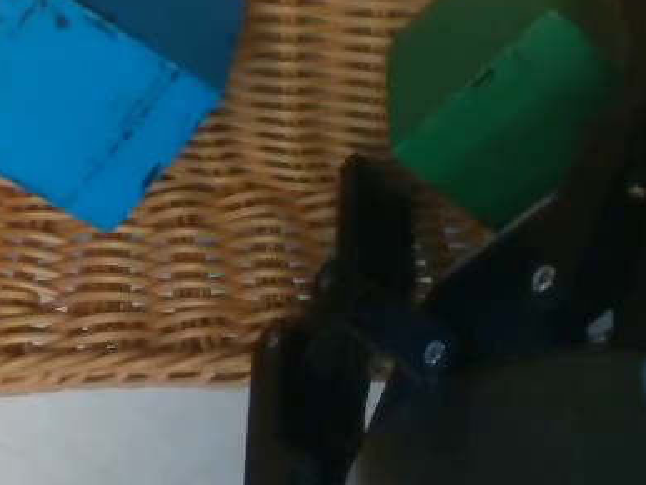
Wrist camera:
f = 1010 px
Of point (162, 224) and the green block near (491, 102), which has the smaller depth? The green block near (491, 102)
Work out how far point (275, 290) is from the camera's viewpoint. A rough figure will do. Roughly 29 centimeters
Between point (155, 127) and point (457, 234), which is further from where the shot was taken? Point (457, 234)
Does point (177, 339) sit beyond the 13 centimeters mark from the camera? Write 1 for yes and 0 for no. 1
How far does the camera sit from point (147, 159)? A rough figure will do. Roughly 23 centimeters
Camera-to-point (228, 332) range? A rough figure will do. Roughly 28 centimeters
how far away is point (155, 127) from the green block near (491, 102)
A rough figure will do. Roughly 7 centimeters
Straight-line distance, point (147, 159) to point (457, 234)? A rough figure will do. Roughly 10 centimeters
